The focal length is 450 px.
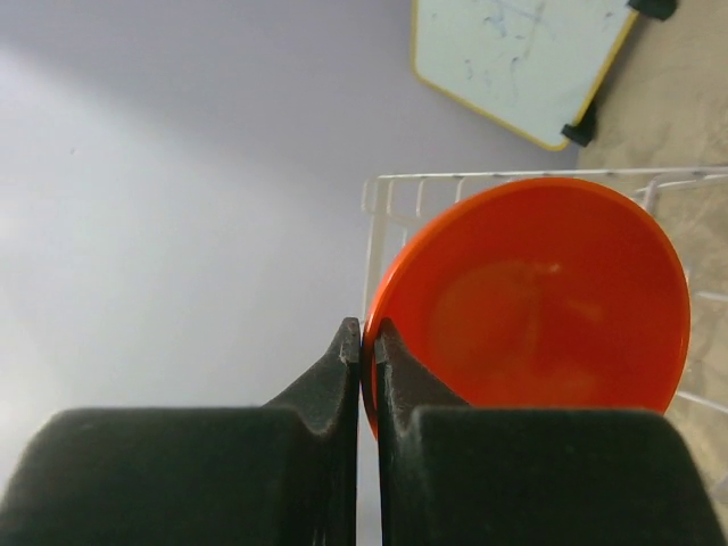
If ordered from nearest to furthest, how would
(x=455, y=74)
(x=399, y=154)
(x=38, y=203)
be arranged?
(x=455, y=74)
(x=399, y=154)
(x=38, y=203)

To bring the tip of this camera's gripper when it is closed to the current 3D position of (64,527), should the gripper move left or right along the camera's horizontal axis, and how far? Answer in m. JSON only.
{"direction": "left", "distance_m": 0.019}

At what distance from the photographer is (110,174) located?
651 mm

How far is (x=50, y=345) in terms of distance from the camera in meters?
0.73

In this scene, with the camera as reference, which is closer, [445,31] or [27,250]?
[445,31]

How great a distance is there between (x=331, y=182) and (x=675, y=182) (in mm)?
410

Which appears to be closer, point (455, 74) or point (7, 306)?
point (455, 74)

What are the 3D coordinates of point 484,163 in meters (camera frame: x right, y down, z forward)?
(0.142, -0.147, 0.564)

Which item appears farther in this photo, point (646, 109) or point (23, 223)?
point (23, 223)

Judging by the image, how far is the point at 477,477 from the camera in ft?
0.10

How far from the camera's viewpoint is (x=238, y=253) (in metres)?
0.64

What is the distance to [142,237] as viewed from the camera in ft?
2.17

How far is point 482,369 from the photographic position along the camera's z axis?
171 mm

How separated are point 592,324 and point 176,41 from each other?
2.124 ft

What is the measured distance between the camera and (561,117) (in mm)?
464

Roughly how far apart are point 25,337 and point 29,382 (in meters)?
0.08

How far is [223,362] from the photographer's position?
2.240ft

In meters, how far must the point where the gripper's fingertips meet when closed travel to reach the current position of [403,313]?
0.01

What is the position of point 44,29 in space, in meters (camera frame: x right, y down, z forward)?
(-0.460, -0.352, 0.622)

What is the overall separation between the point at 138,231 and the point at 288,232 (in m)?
0.23

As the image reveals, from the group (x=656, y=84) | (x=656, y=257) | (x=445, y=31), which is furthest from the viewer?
(x=445, y=31)

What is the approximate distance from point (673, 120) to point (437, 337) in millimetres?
260

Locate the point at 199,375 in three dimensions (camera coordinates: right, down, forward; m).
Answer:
(-0.269, 0.151, 0.694)

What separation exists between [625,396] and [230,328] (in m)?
0.59

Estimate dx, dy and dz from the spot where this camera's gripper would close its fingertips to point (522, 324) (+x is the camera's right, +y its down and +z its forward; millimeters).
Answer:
(58, 2, 19)

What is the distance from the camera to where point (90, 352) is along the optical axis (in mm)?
719

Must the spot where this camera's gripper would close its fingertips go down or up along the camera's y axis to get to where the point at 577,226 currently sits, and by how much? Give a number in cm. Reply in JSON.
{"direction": "up", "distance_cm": 3.3}
